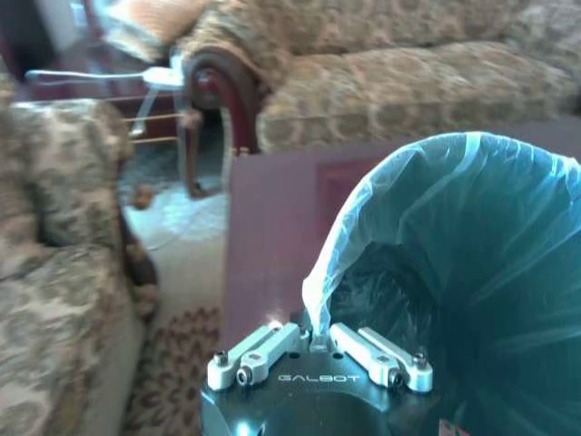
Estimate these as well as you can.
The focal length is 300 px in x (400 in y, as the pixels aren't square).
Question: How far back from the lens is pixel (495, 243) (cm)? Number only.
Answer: 28

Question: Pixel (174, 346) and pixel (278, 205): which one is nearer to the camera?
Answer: pixel (278, 205)

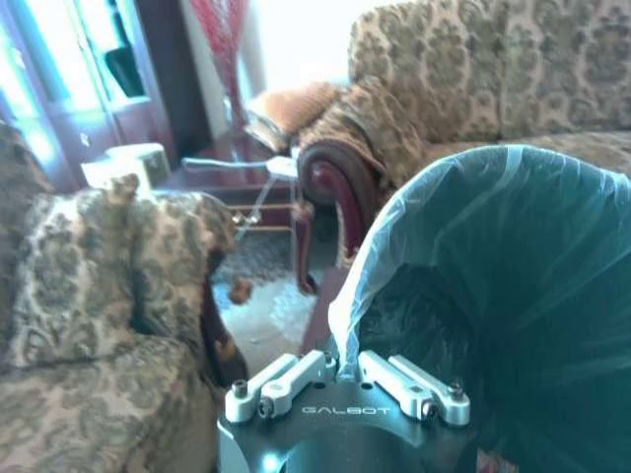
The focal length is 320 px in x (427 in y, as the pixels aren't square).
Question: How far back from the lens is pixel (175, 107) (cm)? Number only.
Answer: 208

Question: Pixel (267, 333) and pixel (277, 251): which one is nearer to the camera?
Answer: pixel (267, 333)

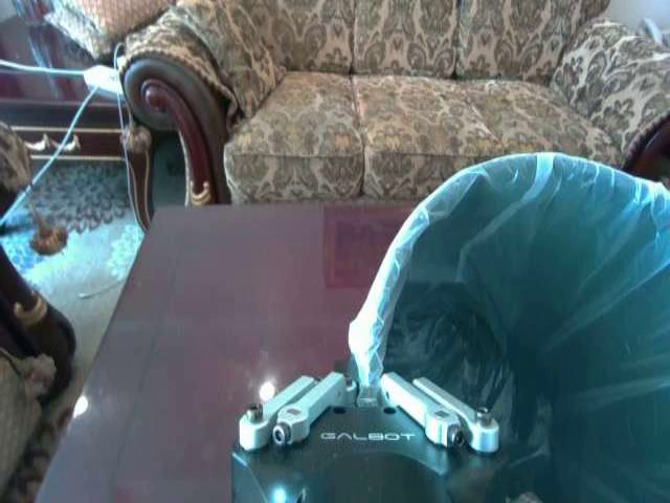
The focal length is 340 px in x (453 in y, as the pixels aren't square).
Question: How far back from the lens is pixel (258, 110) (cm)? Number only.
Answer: 137

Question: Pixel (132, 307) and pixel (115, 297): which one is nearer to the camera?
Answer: pixel (132, 307)

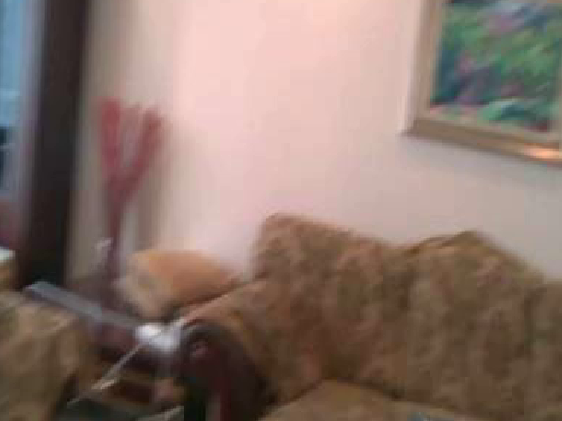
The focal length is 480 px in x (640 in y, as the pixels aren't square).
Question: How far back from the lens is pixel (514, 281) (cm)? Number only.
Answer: 214

